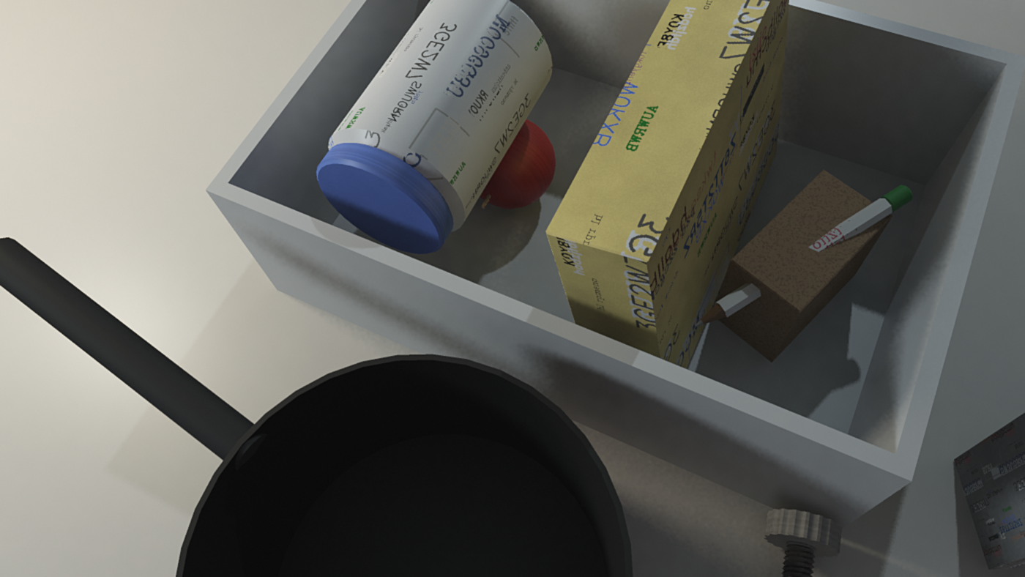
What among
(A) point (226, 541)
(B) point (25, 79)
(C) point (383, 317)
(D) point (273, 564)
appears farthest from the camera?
(B) point (25, 79)

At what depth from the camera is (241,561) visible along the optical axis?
1.348 ft

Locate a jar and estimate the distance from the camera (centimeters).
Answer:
(435, 122), 42.1 centimeters

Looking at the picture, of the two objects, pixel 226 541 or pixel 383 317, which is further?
pixel 383 317

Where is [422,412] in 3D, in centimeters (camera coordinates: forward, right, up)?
(45.6, -5.1, -7.0)

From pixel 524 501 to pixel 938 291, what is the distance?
9.71 inches

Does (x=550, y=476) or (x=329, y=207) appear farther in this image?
(x=329, y=207)

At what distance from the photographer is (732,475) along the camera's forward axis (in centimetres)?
44.4

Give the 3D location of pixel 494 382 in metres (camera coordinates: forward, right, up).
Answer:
(0.397, -0.009, -0.046)

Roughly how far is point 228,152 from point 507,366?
296 millimetres

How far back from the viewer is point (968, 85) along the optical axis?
1.531 ft

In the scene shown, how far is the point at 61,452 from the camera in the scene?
0.506 m

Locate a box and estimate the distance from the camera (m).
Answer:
(674,176), 0.365 m

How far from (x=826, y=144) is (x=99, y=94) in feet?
1.833

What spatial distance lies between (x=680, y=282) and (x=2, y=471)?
0.432 metres

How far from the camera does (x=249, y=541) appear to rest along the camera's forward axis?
0.417 meters

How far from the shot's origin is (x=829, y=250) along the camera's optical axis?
449mm

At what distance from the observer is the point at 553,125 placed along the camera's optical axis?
59.4 cm

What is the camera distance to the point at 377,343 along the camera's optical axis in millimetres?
526
